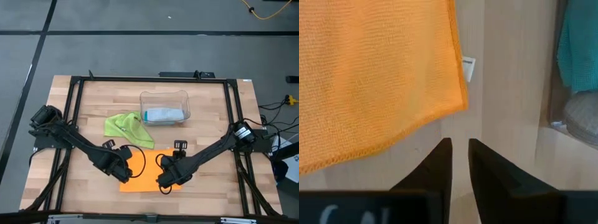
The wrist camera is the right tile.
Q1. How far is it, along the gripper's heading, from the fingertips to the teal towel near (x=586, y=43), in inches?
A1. Approximately 4.6 inches.

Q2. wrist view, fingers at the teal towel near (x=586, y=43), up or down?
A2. The gripper should go up.

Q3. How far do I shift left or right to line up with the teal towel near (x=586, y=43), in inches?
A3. Roughly 5.1 inches to the right.

